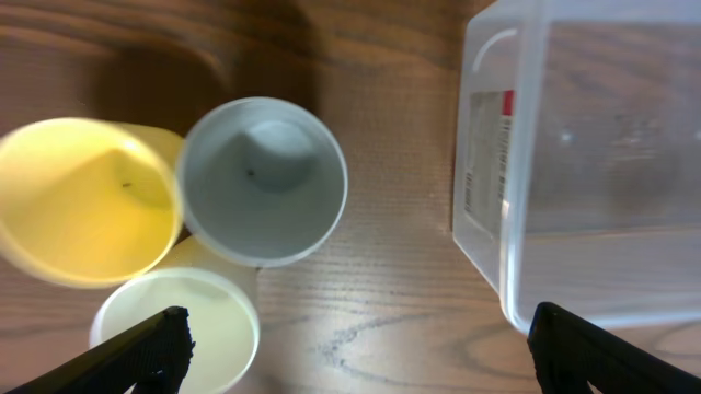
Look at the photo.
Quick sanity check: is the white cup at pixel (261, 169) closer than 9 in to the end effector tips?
Yep.
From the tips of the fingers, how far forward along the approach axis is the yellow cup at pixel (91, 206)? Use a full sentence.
The fingertips would draw level with the yellow cup at pixel (91, 206) after a forward move of 104 mm.
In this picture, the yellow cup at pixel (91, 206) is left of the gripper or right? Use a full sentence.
The side of the gripper that the yellow cup at pixel (91, 206) is on is the left.
